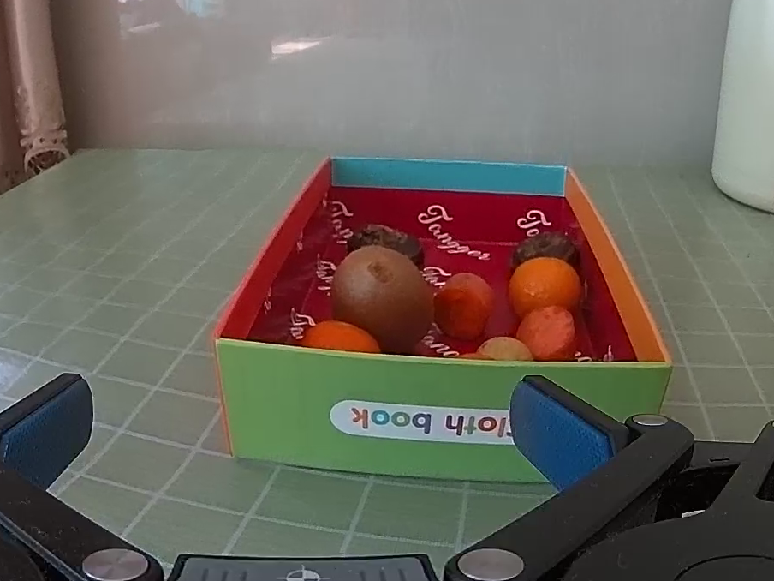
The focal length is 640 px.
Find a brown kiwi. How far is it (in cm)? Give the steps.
Location: (383, 296)
Edges: (337, 266), (431, 328)
Size in pixels = √((431 − 337)² + (328 − 266)²) = 113 px
Physical size ≈ 5.2 cm
Depth = focal length × physical size ÷ size in pixels = 640 × 5.2 ÷ 113 = 29.5 cm
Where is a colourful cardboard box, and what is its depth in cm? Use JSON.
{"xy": [440, 418], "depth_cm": 21.1}
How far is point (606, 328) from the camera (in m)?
0.267
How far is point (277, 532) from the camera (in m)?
0.202
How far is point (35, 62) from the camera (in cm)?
68.2
